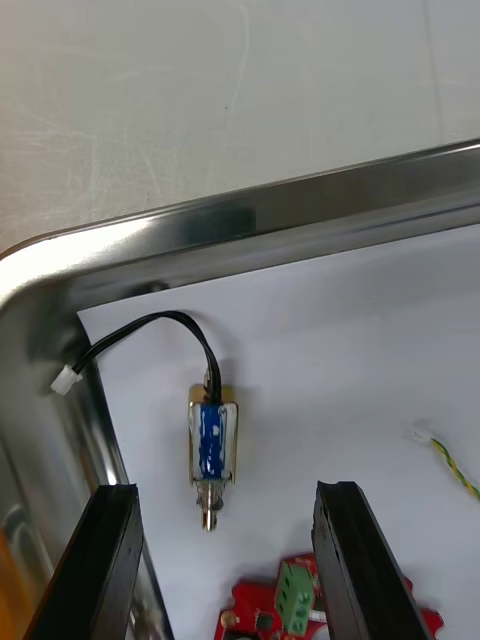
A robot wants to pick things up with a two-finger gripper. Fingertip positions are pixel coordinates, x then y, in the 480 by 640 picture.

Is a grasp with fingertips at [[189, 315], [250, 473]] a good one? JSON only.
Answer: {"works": false, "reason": "slips"}

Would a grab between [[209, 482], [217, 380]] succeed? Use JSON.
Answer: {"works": false, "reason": "too_narrow"}

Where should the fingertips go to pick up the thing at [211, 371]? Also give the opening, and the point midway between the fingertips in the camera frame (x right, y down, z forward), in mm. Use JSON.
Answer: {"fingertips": [[158, 432], [267, 432]], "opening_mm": 38, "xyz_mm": [-6, 43, 137]}

